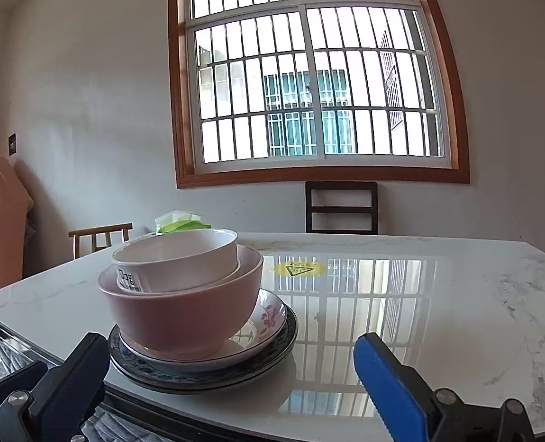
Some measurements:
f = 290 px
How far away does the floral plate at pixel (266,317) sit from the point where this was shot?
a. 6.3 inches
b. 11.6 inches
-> b.
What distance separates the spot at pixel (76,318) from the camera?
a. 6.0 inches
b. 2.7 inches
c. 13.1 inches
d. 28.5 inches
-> c.
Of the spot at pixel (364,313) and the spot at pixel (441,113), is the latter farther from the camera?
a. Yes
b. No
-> a.
